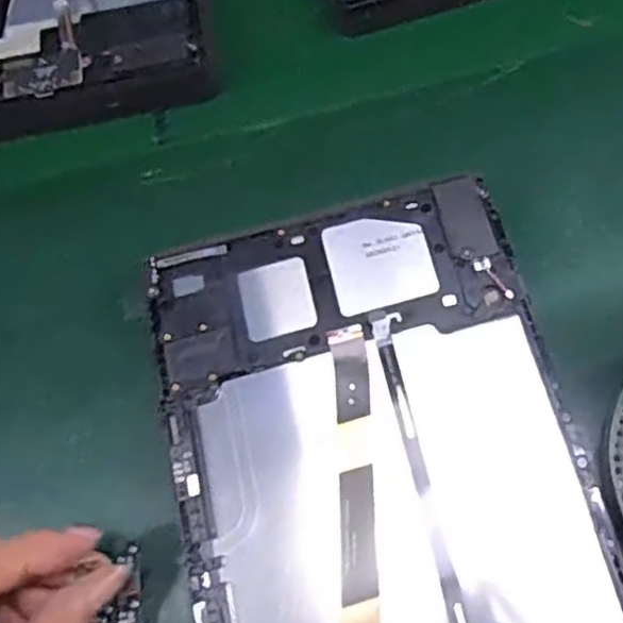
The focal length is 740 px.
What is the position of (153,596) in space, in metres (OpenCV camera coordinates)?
(-0.057, 0.108, 0.303)

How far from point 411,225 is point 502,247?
3.9 centimetres

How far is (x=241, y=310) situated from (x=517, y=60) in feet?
0.616

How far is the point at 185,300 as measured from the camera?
31.2 centimetres

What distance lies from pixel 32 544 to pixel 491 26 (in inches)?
12.15

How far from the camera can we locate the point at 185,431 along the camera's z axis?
0.294m

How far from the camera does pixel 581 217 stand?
31.9cm

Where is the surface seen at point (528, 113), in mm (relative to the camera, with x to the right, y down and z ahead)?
(106, -97, 341)

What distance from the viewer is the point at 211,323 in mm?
307

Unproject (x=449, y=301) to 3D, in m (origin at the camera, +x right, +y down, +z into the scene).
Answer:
(0.057, -0.004, 0.295)

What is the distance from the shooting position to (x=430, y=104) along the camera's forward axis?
353 millimetres

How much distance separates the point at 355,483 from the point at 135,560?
93mm

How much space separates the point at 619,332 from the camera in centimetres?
29.5

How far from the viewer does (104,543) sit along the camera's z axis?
312mm

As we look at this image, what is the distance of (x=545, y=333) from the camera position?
301 millimetres

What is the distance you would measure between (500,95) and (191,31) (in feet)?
0.504

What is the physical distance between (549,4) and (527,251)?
15.0cm

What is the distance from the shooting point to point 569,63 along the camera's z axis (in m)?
0.347
